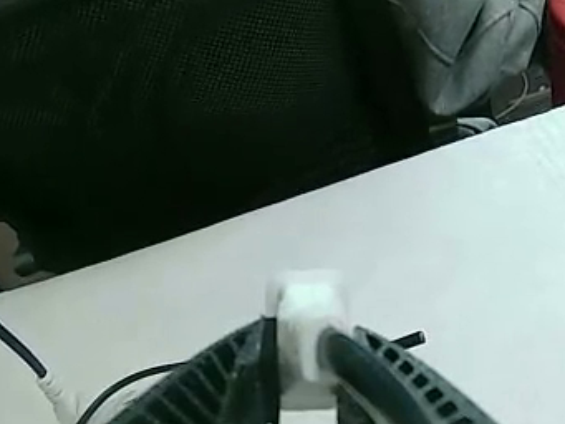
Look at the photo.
What distance is point x=252, y=295 from the camera at? Measure in millimeters. A rough figure will do. -> 431
For this image, is the camera closer to point x=159, y=216 or not, when compared with point x=78, y=348? (yes/no) -> No.
Compared with point x=113, y=35, is point x=433, y=138 closer to the camera? (yes/no) -> No.
Please tell me the depth of point x=547, y=184 as seen from the camera. Measure in millimeters. A rough figure will do. -> 403
So how far away from us is point x=229, y=73 in this picture? Measure in millimeters. A rough figure will do. -> 557
